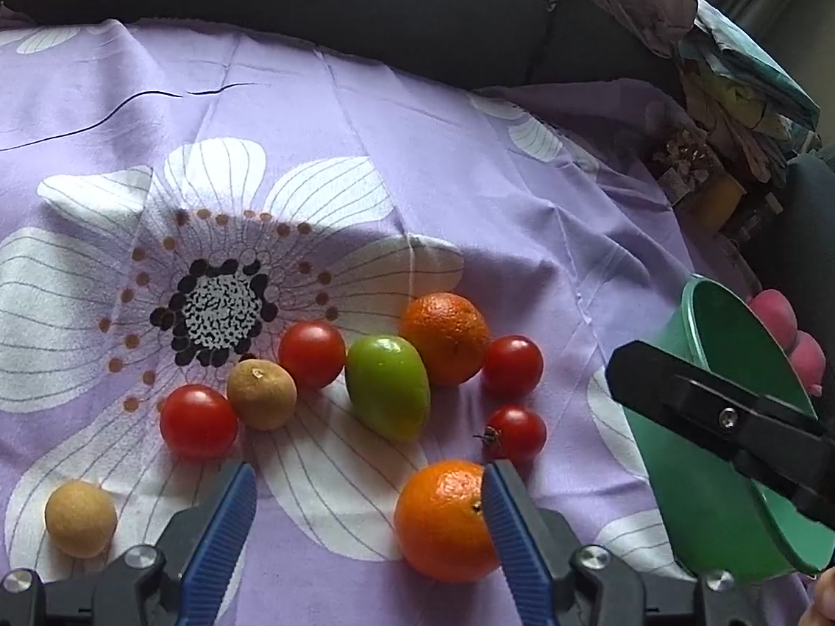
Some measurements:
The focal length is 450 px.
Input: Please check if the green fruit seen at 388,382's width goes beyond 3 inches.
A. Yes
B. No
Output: B
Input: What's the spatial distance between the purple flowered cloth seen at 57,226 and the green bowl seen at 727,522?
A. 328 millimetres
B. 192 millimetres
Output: A
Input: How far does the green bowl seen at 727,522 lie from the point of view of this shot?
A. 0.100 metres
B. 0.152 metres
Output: B
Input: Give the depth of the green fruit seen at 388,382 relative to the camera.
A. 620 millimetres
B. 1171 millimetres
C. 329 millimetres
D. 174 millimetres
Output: D
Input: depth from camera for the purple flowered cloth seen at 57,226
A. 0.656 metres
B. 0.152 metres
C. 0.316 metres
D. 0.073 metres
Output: B
